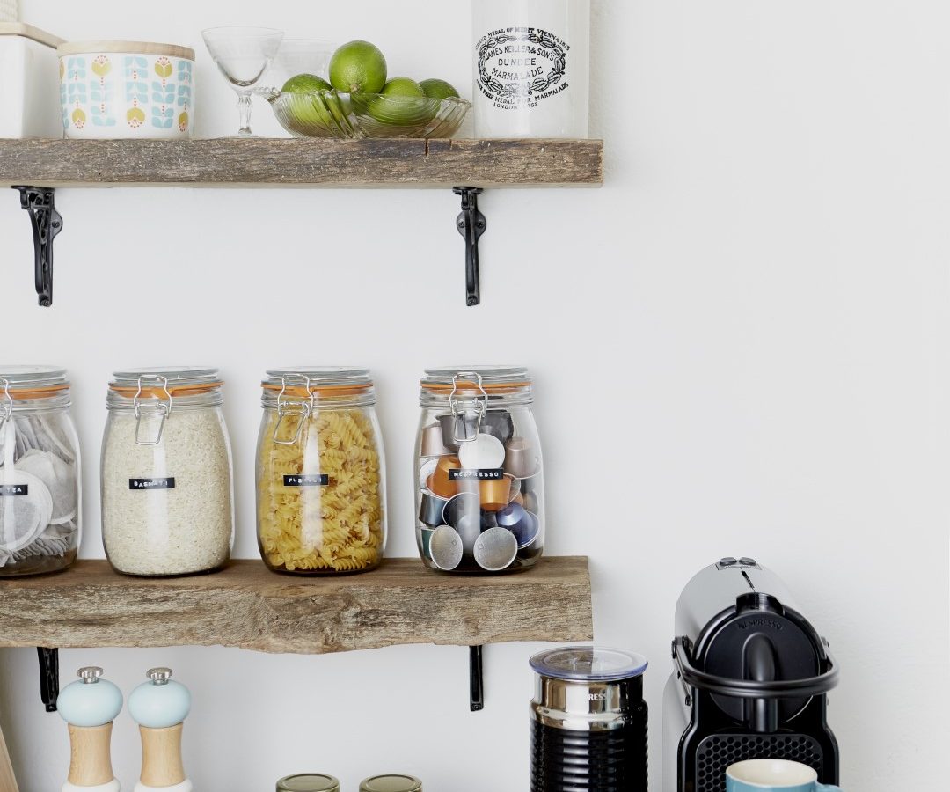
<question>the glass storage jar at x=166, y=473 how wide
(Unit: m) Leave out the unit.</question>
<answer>0.11</answer>
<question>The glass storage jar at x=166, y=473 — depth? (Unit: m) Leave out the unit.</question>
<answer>1.37</answer>
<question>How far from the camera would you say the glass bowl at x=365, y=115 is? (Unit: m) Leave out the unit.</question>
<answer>1.34</answer>
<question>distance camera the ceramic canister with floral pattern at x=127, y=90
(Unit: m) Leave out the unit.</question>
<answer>1.34</answer>
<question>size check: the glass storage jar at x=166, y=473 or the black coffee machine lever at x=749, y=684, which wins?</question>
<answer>glass storage jar</answer>
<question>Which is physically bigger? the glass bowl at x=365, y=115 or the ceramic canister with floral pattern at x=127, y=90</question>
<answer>glass bowl</answer>
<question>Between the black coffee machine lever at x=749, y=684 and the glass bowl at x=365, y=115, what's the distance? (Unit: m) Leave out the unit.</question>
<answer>0.55</answer>
